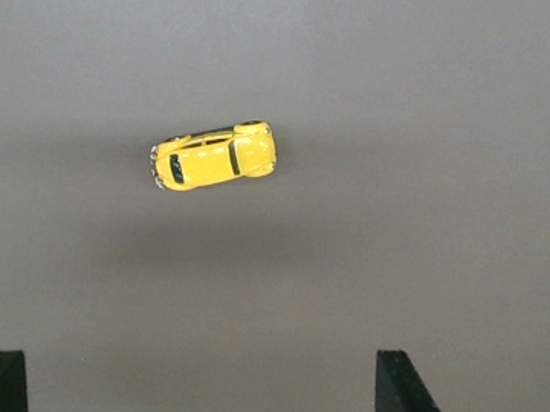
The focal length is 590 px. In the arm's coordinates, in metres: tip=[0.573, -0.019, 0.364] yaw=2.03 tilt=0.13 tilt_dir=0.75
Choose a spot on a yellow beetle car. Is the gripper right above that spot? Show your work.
Yellow beetle car: at (213, 156)
Going straight down, the gripper lands at: (211, 120)
Error right in the image ≈ 0.001 m
Error up in the image ≈ -0.024 m
Image right, in the arm's axes = (cos(yaw), sin(yaw)) = (cos(2.03), sin(2.03)) = (-0.443, 0.896)
Image up, in the arm's axes = (-sin(yaw), cos(yaw)) = (-0.896, -0.443)
Move = error right * image right + error up * image up = 0.001 * (-0.443, 0.896) + (-0.024) * (-0.896, -0.443) = (0.021, 0.012) m
Target = tip + move = (0.573, -0.019) + (0.021, 0.012) = (0.594, -0.007) m
Length of the move = sqrt(0.021^2 + 0.012^2) = 0.024 m
Lined up (within 0.02 m)? 0.024 >= 0.02, so no
